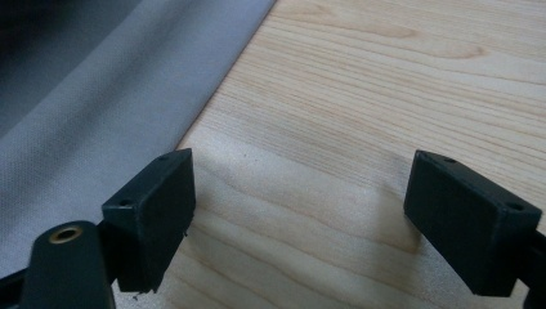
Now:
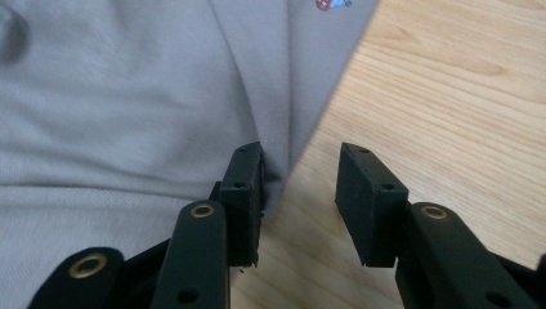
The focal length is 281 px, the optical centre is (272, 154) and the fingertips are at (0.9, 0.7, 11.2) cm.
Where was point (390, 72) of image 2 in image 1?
[305, 42]
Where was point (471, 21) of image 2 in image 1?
out of view
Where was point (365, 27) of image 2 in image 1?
[275, 6]
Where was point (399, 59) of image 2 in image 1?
[315, 31]
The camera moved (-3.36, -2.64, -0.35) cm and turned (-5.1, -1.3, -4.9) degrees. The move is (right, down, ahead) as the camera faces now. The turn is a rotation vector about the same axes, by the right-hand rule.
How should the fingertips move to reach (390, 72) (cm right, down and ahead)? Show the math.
In image 1: (305, 42)
Lens distortion: small
Without the rotation = (305, 42) rotated by (5.1, 1.3, 4.9) degrees = (324, 15)
Parallax in x = 324 - 390 = -66 px
Pixels from centre = 324 - 272 = 52 px
Depth = (focal length × move right - pixels from centre × move ahead) / parallax = (281 × (-3.36) - 52 × (-0.35)) / (-66) = (-944.16 - (-18.2)) / (-66) = -925.96 / (-66) = 14.0 cm
Right of the camera = (x - centre x) × depth / focal length = (390 - 272) × 14.0 / 281 = 5.9 cm
Down from the camera = (y - centre y) × depth / focal length = (72 - 154) × 14.0 / 281 = -4.1 cm
Offset = (right, down, depth) - fingertips = (5.9, -4.1, 14.0) - (0.9, 0.7, 11.2) = (5.0, -4.8, 2.8) cm
Between the fingers? no
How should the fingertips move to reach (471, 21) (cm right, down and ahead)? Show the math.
In image 1: out of view, so can't triangulate
Estimated depth ≈ 15.4 cm
Right of the camera ≈ 11.1 cm
Down from the camera ≈ -7.4 cm
Offset = (right, down, depth) - fingertips = (11.1, -7.4, 15.4) - (0.9, 0.7, 11.2) = (10.2, -8.1, 4.2) cm
Between the fingers? no
